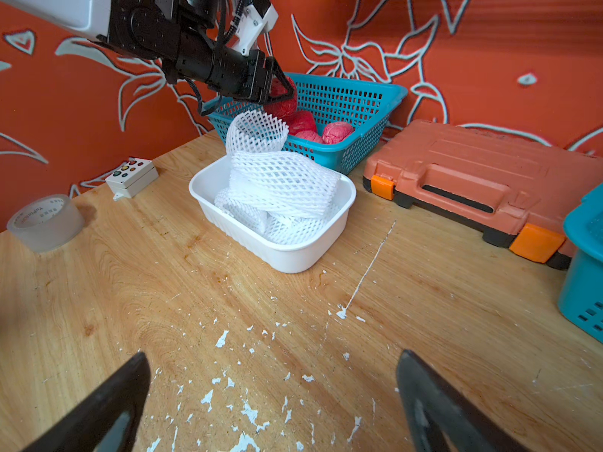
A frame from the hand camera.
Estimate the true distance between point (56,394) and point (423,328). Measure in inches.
about 15.6 in
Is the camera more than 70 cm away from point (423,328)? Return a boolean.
false
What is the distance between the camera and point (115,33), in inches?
about 9.5 in
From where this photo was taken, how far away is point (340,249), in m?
about 0.370 m
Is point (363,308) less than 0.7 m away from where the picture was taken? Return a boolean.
true
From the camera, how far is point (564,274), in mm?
about 334 mm
